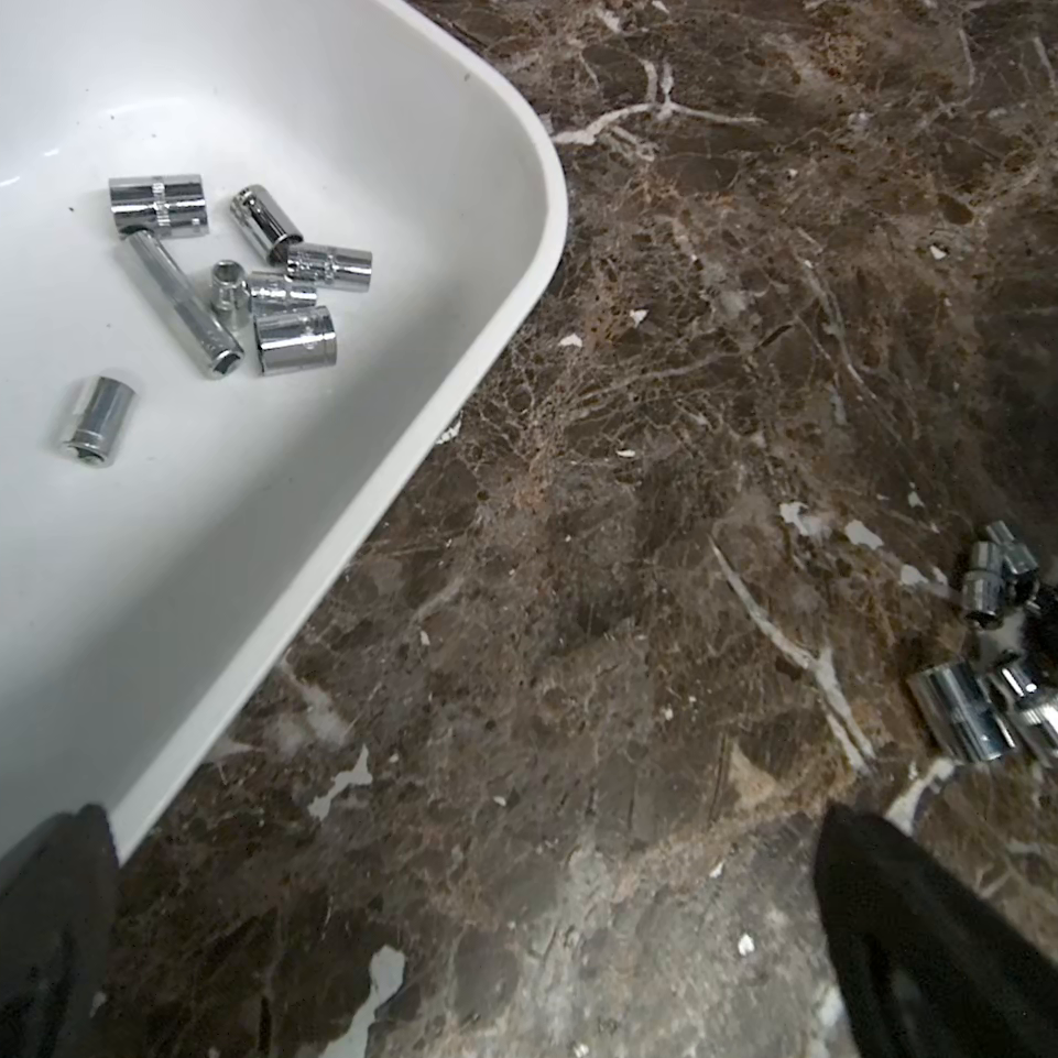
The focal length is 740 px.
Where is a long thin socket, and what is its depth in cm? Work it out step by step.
Position in the image: (219, 348)
Opposite edges: (143, 231), (231, 370)
Size in the image = sqrt((231 - 143)^2 + (370 - 231)^2) = 165 px
Physical size: about 4.7 cm
Distance = focal length * physical size / size in the image = 740 * 4.7 / 165 = 21.1 cm
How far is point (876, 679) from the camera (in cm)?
22.2
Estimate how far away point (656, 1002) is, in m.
0.17
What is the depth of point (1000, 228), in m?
0.33
